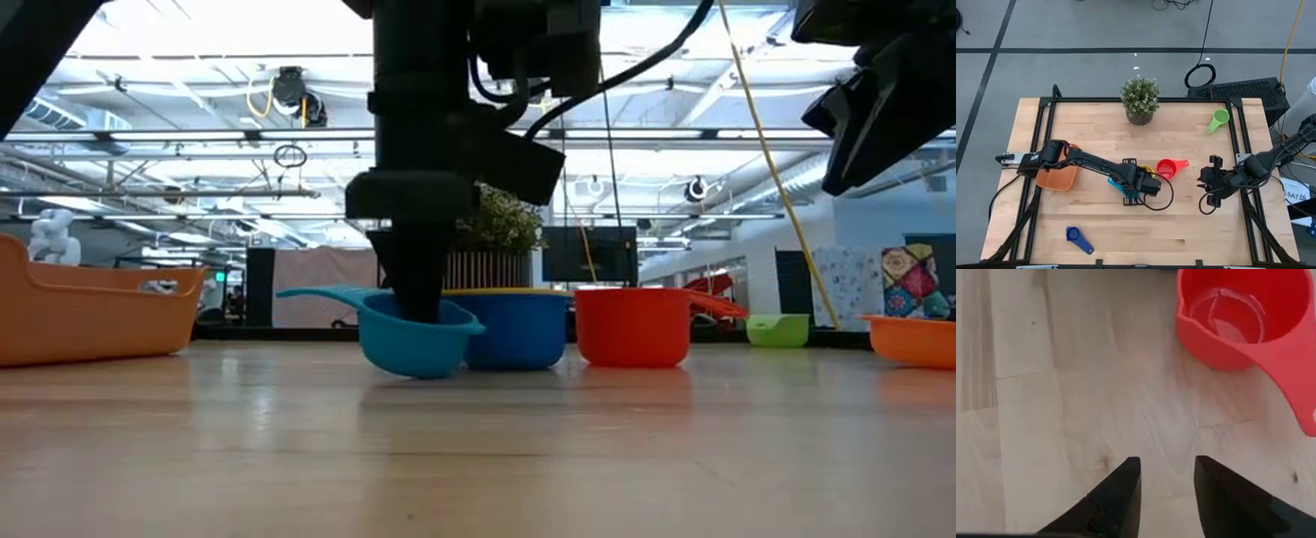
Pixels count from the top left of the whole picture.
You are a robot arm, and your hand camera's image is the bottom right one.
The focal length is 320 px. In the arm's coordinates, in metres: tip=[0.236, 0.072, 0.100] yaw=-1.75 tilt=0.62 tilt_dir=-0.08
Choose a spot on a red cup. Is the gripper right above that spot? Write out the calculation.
Red cup: pixel (1242, 304)
Where the gripper would land: (1164, 482)
Error right in the picture: about 0.061 m
Error up in the picture: about 0.132 m
Picture right, in the arm's axes = (cos(yaw), sin(yaw)) = (cos(-1.75), sin(-1.75)) = (-0.178, -0.984)
Picture up, in the arm's axes = (-sin(yaw), cos(yaw)) = (0.984, -0.178)
Move = error right * picture right + error up * picture up = 0.061 * (-0.178, -0.984) + 0.132 * (0.984, -0.178) = (0.119, -0.084) m
Target = tip + move = (0.236, 0.072) + (0.119, -0.084) = (0.355, -0.012) m
Distance to move = sqrt(0.119^2 + (-0.084)^2) = 0.146 m
Lined up (within 0.02 m)? 0.146 >= 0.02, so no
